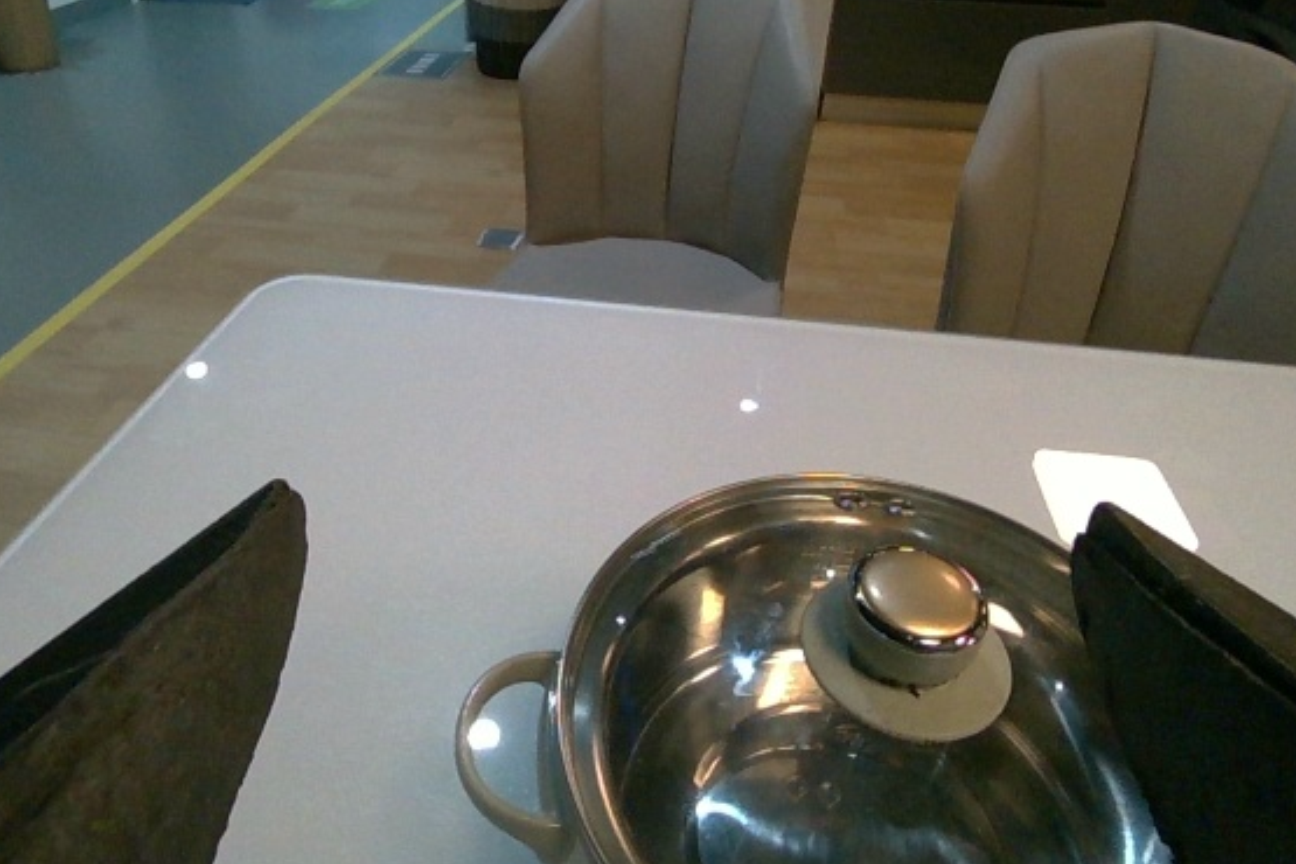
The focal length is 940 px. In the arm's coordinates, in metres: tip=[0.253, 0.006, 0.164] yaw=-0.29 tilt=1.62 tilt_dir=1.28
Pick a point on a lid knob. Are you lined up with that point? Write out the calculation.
Lid knob: at (918, 605)
Where the gripper would land if it went straight down: below the picture
Gap right in the picture ≈ 0.099 m
Gap up in the picture ≈ 0.147 m
Picture right, in the arm's axes = (cos(yaw), sin(yaw)) = (cos(-0.29), sin(-0.29)) = (0.958, -0.286)
Picture up, in the arm's axes = (-sin(yaw), cos(yaw)) = (0.286, 0.958)
Move = gap right × picture right + gap up × picture up = 0.099 × (0.958, -0.286) + 0.147 × (0.286, 0.958) = (0.137, 0.113) m
New position = tip + move = (0.253, 0.006) + (0.137, 0.113) = (0.390, 0.119) m
Distance to move = √(0.137² + 0.113²) = 0.178 m
Lined up (within 0.02 m)? 0.178 ≥ 0.02, so no
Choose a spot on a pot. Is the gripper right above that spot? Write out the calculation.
Pot: at (535, 816)
Where the gripper would land if it went straight down: below the picture
Gap right in the picture ≈ -0.026 m
Gap up in the picture ≈ 0.129 m
Picture right, in the arm's axes = (cos(yaw), sin(yaw)) = (cos(-0.29), sin(-0.29)) = (0.958, -0.286)
Picture up, in the arm's axes = (-sin(yaw), cos(yaw)) = (0.286, 0.958)
Move = gap right × picture right + gap up × picture up = -0.026 × (0.958, -0.286) + 0.129 × (0.286, 0.958) = (0.012, 0.131) m
New position = tip + move = (0.253, 0.006) + (0.012, 0.131) = (0.265, 0.137) m
Distance to move = √(0.012² + 0.131²) = 0.132 m
Lined up (within 0.02 m)? 0.132 ≥ 0.02, so no
